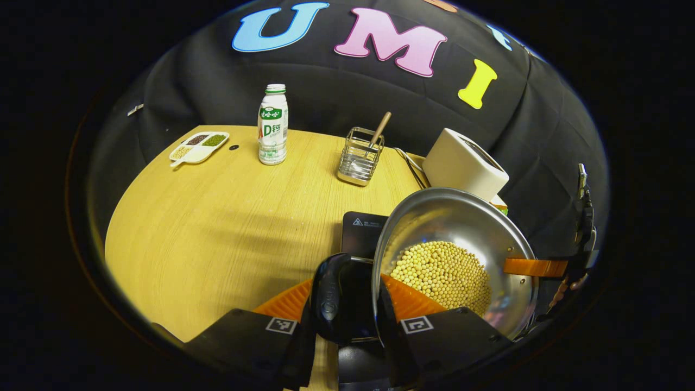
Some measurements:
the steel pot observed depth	22 centimeters
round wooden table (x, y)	<216, 228>
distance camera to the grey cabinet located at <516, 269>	no grey cabinet visible
